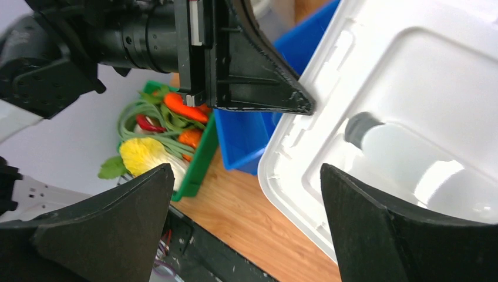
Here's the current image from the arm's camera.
the lid located at (400, 81) horizontal side vs hand: Right.
the lid located at (400, 81) offset from fingertips along pointing direction: 4.0 centimeters.
end effector to the blue plastic divided tray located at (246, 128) axial: 29.9 centimeters.
lateral gap from the gripper to the blue plastic divided tray: 0.5 centimeters right.
